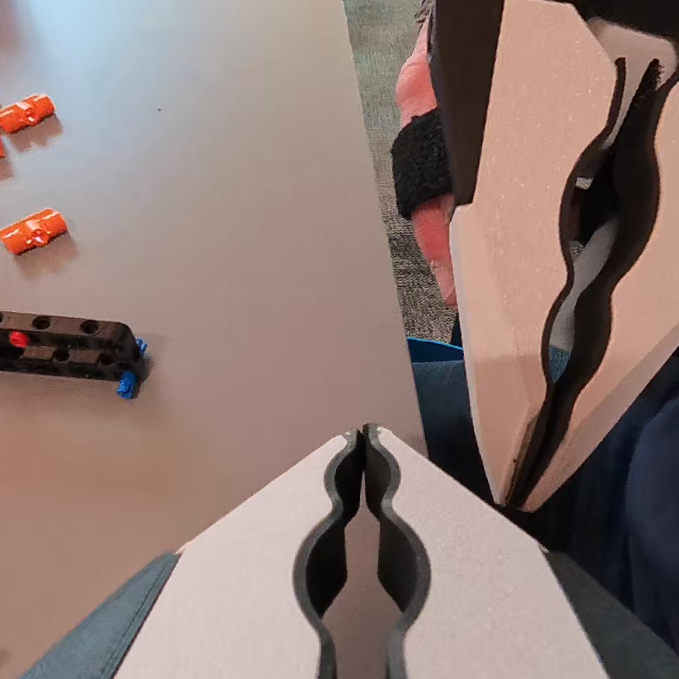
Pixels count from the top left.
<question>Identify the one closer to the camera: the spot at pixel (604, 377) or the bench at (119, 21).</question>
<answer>spot at pixel (604, 377)</answer>
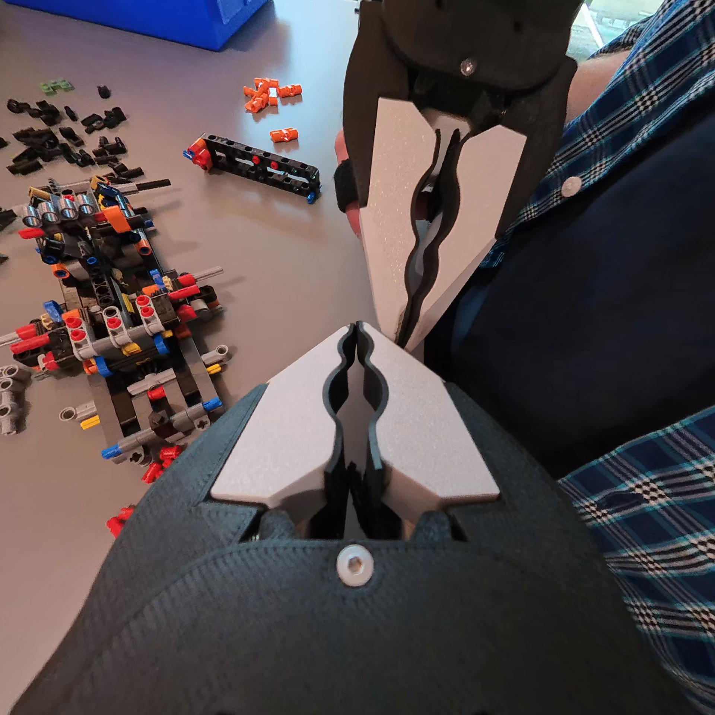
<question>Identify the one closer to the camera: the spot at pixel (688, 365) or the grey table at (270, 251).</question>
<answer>spot at pixel (688, 365)</answer>
